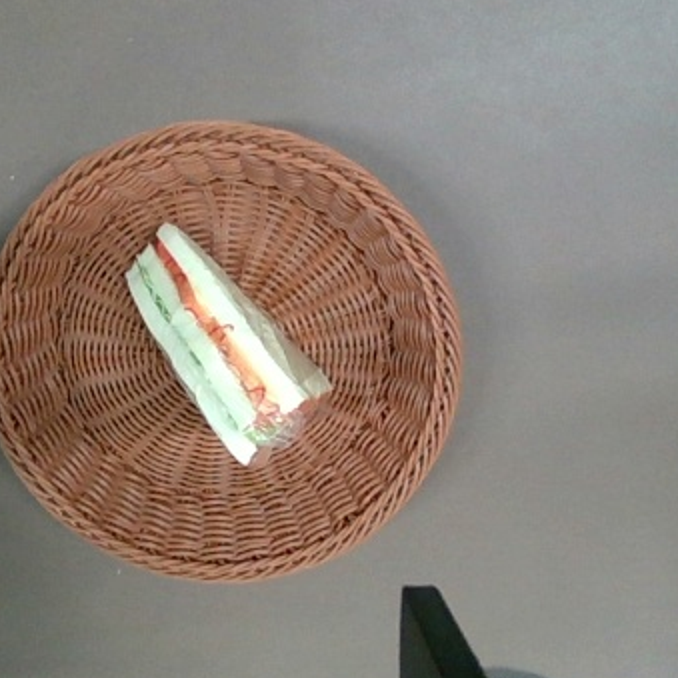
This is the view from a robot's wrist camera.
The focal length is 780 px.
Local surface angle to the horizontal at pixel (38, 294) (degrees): 61
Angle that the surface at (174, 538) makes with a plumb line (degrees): 33
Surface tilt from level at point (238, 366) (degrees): 39
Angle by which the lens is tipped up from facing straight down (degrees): 17
